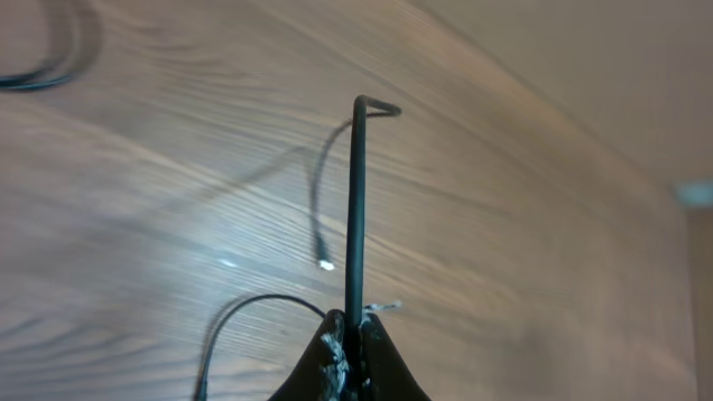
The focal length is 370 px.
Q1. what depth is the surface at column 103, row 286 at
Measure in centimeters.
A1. 30.8 cm

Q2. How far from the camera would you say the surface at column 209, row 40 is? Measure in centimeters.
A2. 39.3 cm

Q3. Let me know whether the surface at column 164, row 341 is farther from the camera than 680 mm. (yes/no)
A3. no

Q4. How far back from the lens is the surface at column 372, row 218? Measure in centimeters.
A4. 45.1 cm

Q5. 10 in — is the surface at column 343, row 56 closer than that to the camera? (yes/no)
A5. no

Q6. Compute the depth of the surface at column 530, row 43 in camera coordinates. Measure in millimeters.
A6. 589 mm

